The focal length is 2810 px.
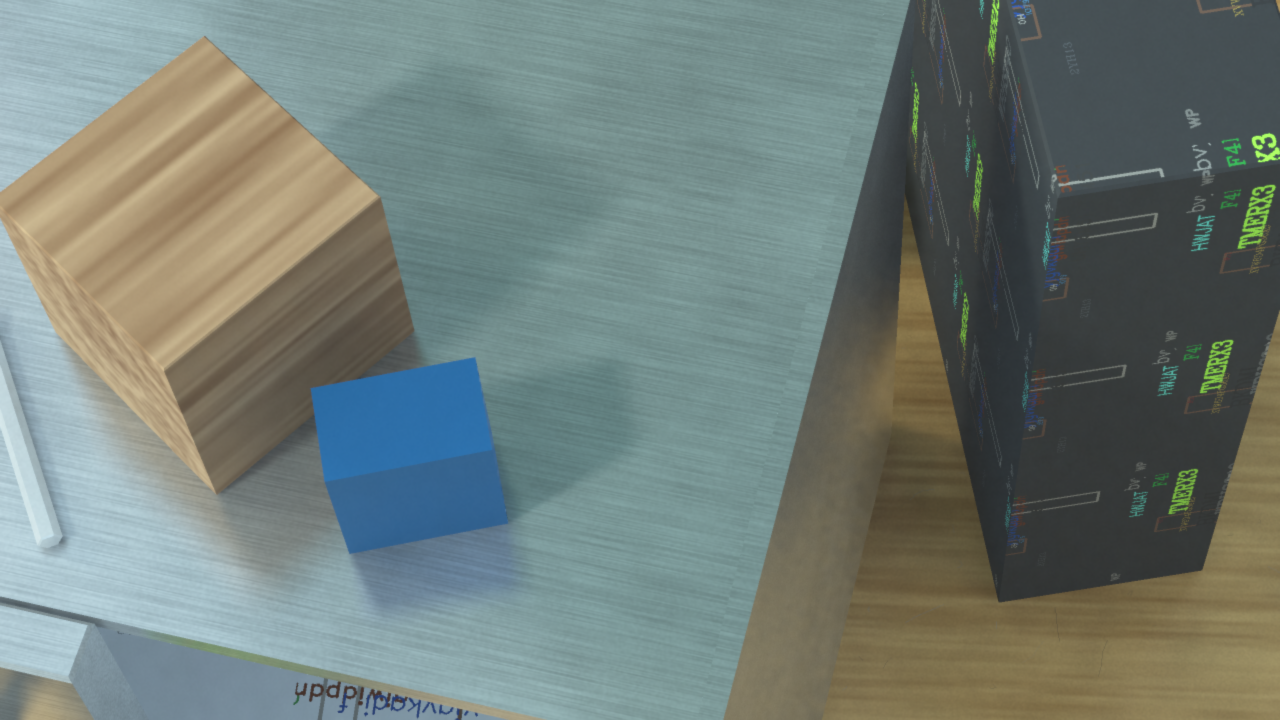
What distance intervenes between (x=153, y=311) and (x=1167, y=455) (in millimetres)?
321

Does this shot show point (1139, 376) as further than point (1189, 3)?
Yes

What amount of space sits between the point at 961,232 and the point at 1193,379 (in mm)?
96

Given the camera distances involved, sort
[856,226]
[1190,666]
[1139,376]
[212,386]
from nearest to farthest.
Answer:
1. [212,386]
2. [856,226]
3. [1139,376]
4. [1190,666]

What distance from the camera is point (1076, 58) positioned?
2.164 feet

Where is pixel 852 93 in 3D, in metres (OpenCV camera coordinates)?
(0.049, -0.062, 0.650)

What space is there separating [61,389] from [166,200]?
0.07 m

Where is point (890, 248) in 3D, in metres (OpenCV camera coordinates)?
(0.066, -0.029, 0.742)

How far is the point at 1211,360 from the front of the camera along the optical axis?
0.73 m

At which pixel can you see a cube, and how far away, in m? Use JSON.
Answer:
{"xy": [209, 261], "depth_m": 0.570}

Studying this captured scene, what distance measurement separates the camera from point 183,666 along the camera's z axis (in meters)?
0.80

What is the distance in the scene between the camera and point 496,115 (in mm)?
652

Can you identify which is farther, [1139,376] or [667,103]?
[1139,376]

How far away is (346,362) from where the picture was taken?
0.61 m

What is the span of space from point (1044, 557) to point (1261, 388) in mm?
106

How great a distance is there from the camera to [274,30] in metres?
0.67

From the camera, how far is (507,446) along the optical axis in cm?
61.1

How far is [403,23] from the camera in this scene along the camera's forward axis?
66.6cm
